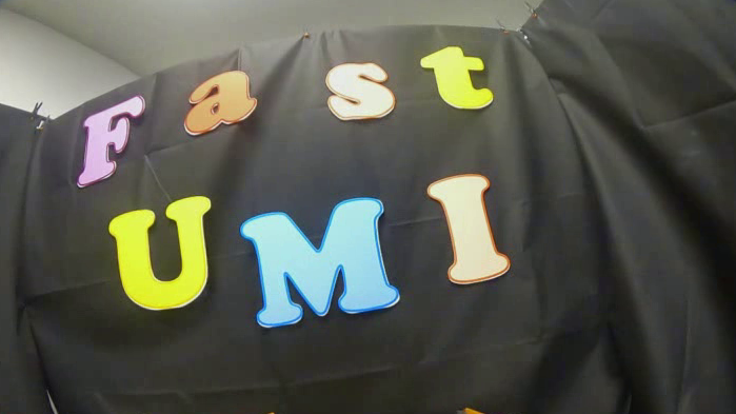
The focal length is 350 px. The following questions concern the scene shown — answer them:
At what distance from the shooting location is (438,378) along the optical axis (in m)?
0.699

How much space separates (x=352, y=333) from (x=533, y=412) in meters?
0.538

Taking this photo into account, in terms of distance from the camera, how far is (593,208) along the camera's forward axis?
0.800m

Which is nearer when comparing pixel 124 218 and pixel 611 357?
pixel 611 357

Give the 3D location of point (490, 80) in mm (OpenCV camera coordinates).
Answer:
(383, -482, 984)

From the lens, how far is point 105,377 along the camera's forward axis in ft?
2.094

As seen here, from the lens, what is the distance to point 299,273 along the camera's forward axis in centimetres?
78.3

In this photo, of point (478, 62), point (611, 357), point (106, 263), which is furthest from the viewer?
point (478, 62)

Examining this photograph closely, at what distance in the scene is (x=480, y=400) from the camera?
66.9cm

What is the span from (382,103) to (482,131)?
0.960ft

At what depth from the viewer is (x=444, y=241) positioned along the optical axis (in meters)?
0.810

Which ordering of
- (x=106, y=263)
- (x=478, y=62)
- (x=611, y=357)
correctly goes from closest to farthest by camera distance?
(x=611, y=357), (x=106, y=263), (x=478, y=62)

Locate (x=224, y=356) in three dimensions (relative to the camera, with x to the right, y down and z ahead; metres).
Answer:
(-0.363, 0.406, 0.716)

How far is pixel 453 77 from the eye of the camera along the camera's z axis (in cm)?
98.6

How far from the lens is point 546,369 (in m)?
0.678

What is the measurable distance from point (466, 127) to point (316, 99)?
43.0cm

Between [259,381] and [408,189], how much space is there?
664 mm

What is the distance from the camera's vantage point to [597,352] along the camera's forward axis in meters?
0.655

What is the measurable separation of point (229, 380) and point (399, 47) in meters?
1.229

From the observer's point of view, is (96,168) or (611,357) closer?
(611,357)

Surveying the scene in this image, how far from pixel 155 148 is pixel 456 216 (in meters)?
0.877

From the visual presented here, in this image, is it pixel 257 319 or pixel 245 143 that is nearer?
pixel 257 319

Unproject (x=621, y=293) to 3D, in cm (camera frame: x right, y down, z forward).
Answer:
(63.6, 20.2, 64.9)
